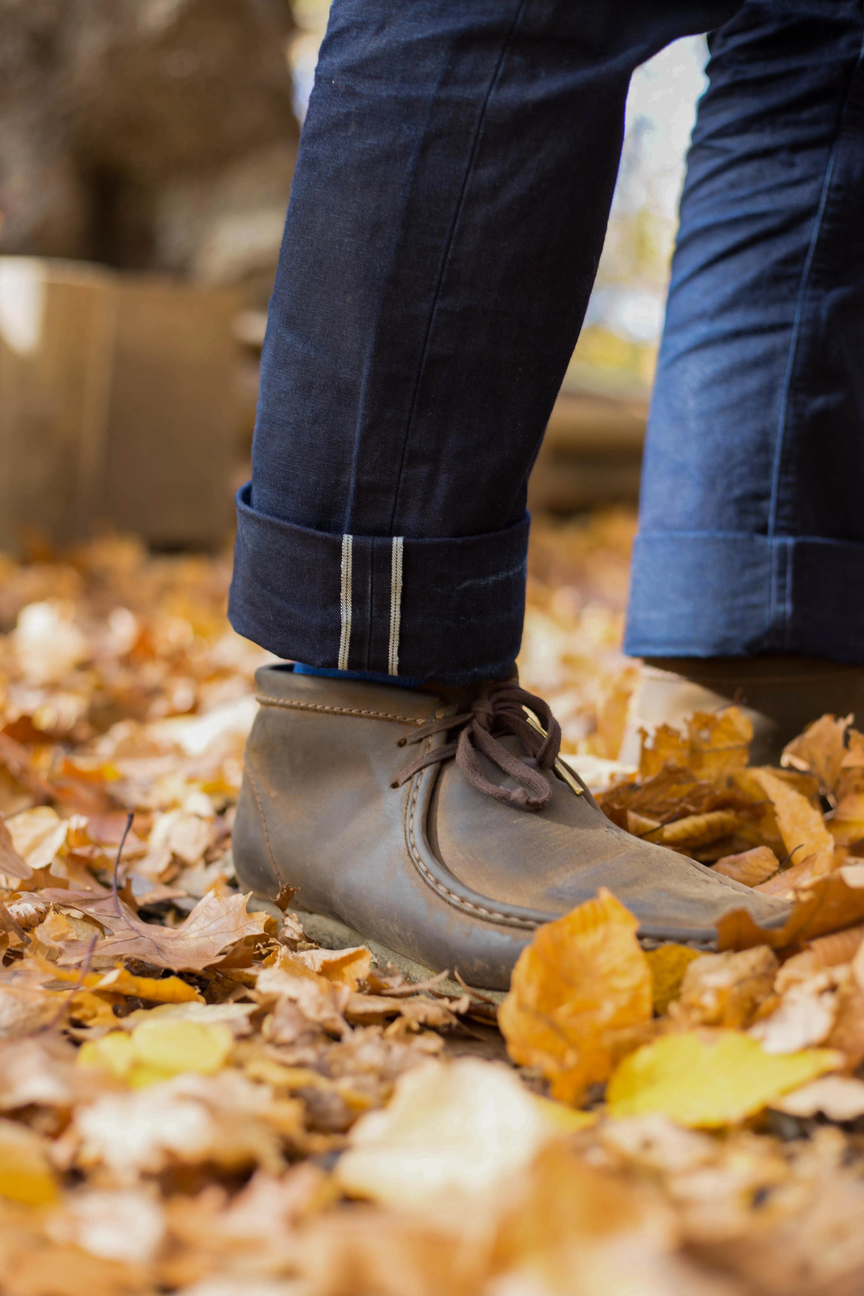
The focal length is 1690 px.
The segment joining the blue sock at [358, 675] and the brown dry leaf at [450, 1143] has a length of 0.337 meters.
The segment joining the brown leather shoe at [444, 826] and the rolled denim cuff at [381, 599] has a length of 0.121 meters.
The segment joining point [432, 321] and the brown shoelace at [485, 740] has a length of 0.218 meters.
The segment joining point [846, 415] and point [432, 424] has a length of 0.351 meters.
The range from the camera to the brown dry leaf at [450, 1143] is 0.639 meters.
The z-distance from the camera to the rolled denim cuff at [381, 599] is 0.875 meters.
The distance from the camera to the blue sock is 0.925 meters.
The z-distance from the camera to the brown leather shoe at [444, 826] is 0.870 meters.
